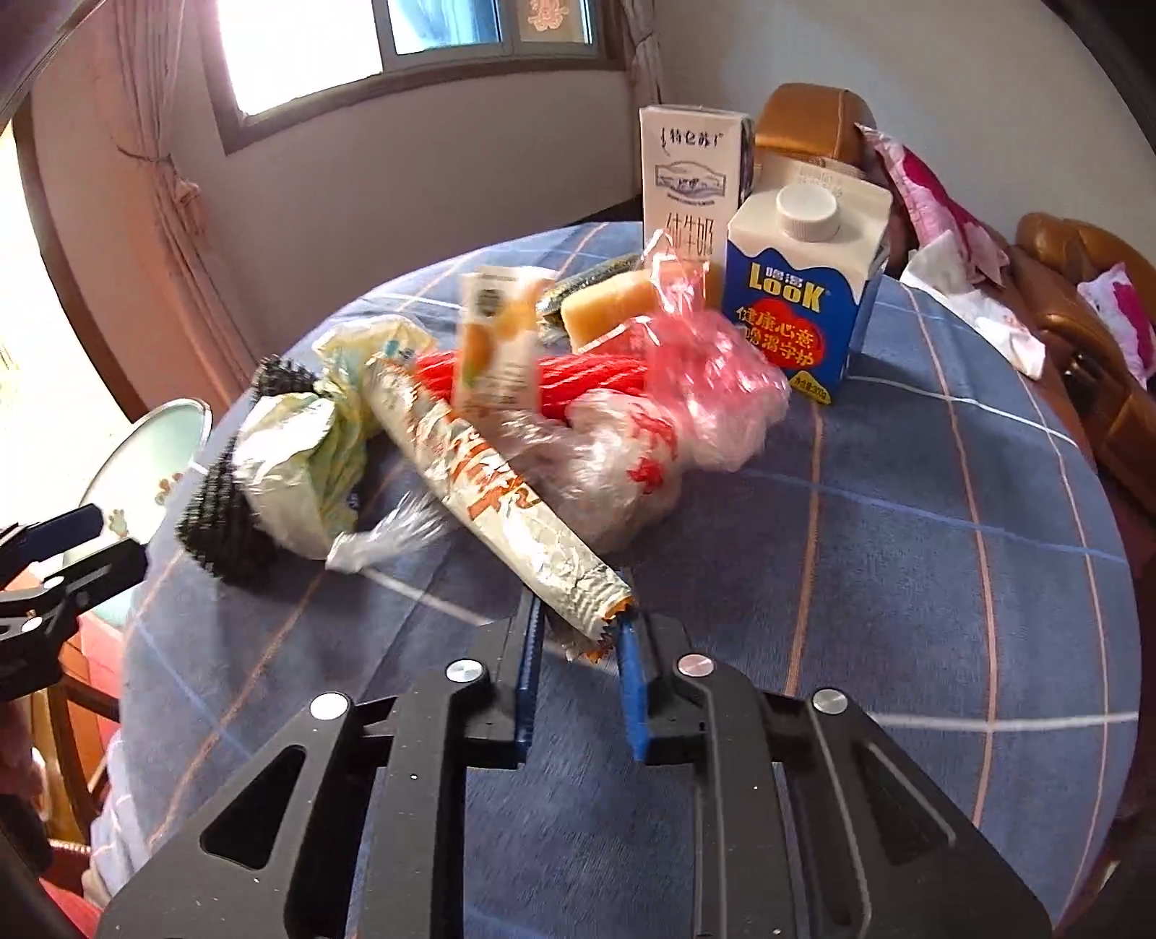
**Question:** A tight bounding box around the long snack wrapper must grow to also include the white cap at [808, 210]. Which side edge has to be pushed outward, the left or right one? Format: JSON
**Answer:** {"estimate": "right"}

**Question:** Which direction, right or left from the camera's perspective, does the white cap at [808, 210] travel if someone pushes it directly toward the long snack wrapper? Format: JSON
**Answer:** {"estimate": "left"}

